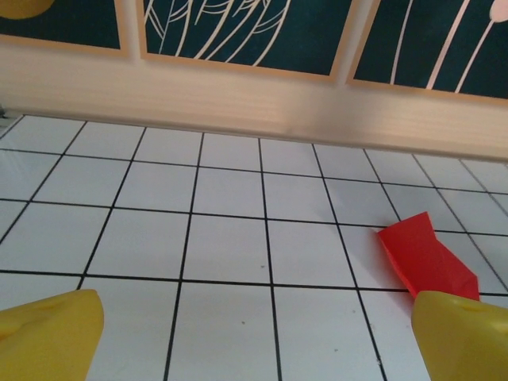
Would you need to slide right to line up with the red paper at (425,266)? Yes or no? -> Yes
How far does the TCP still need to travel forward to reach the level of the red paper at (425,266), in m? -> 0.22 m
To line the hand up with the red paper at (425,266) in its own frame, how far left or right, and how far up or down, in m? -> Right 0.20 m, down 0.17 m
